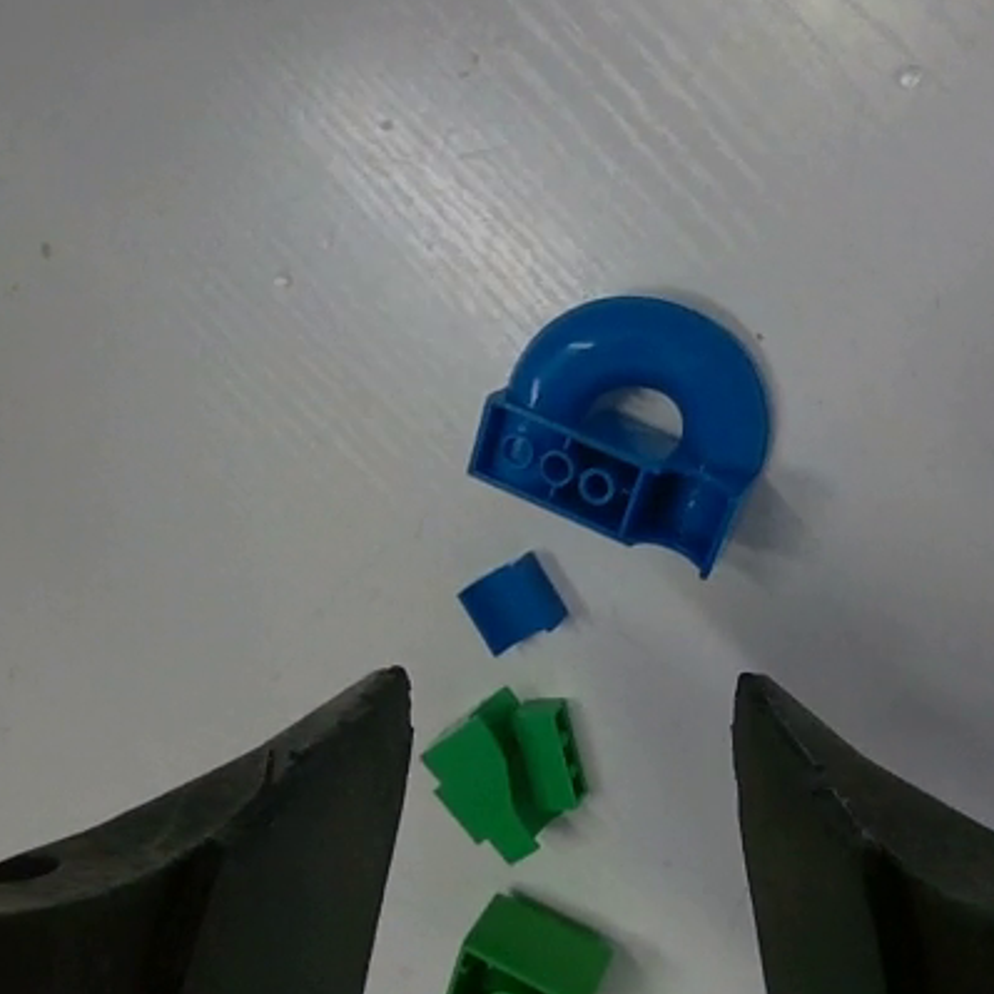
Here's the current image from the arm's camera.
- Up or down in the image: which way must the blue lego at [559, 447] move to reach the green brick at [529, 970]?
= down
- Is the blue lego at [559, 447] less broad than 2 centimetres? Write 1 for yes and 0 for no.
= 0
